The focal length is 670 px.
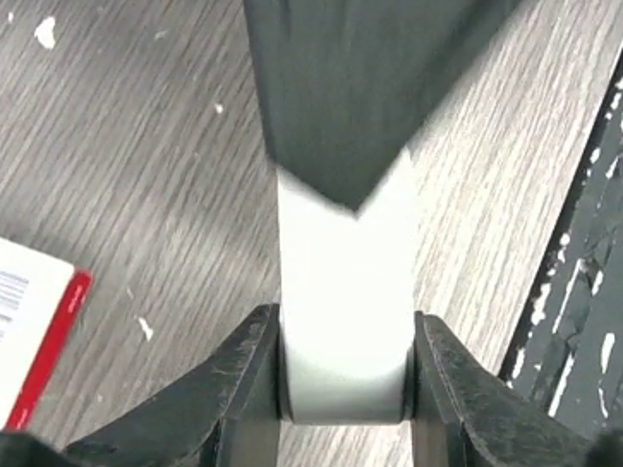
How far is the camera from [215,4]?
24.5 cm

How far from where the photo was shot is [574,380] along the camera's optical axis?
0.23 meters

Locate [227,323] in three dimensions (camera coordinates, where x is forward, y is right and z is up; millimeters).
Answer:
(223, -27, -30)

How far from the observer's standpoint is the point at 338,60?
7.0cm

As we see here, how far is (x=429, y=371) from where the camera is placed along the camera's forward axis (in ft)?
0.34

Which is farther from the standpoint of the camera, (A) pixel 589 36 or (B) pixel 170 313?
(A) pixel 589 36

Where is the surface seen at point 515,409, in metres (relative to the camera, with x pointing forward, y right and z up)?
(0.085, 0.026, -0.023)

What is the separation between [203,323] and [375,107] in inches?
6.42

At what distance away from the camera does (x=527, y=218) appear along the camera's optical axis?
0.800 ft

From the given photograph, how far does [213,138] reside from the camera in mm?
235

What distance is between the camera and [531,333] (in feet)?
0.77

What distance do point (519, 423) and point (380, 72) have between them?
0.145 feet

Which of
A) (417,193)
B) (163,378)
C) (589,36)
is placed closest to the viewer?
(163,378)

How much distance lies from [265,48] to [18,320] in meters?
0.16

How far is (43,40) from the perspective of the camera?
0.768ft

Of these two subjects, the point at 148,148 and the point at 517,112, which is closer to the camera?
the point at 148,148

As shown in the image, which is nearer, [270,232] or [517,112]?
[270,232]

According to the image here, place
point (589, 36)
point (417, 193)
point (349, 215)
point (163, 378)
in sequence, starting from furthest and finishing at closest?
point (589, 36)
point (417, 193)
point (163, 378)
point (349, 215)

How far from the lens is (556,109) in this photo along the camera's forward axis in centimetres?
25.4

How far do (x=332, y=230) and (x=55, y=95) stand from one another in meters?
0.15

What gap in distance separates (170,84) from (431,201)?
100mm

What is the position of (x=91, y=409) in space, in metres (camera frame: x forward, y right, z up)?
(0.213, -0.068, -0.055)
